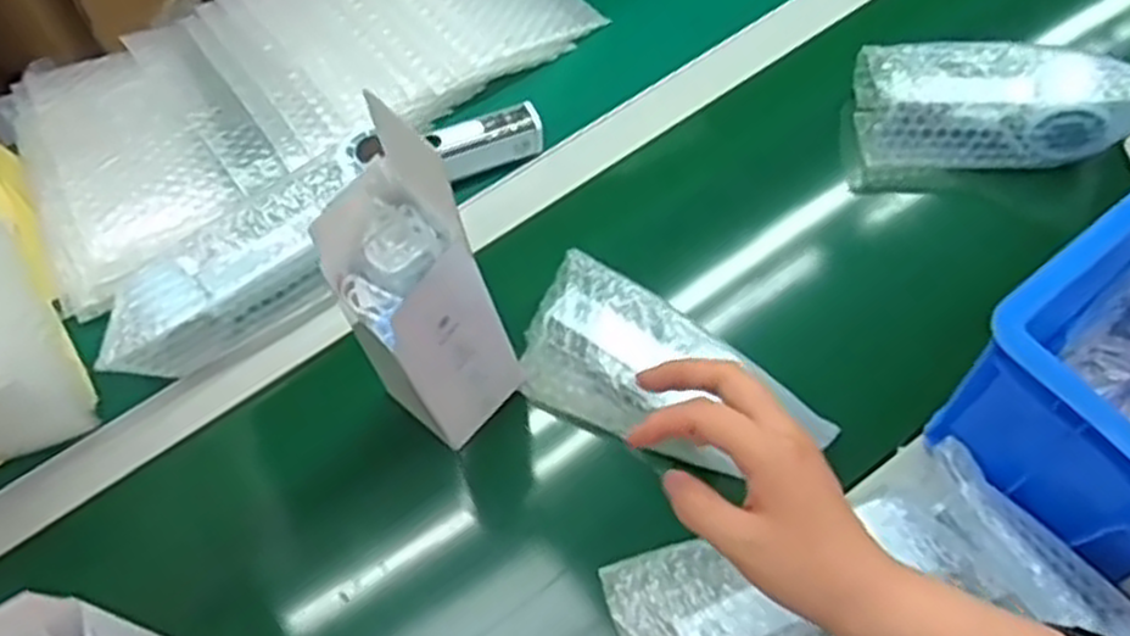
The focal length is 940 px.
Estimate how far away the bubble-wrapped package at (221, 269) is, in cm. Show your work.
Edges: (111, 315), (381, 152)
True size ~ 22.6 cm
Size in the image = sqrt((381 - 111)**2 + (315 - 152)**2) = 315 px
Depth = focal length * true size / size in the image = 940 * 22.6 / 315 = 67.4 cm
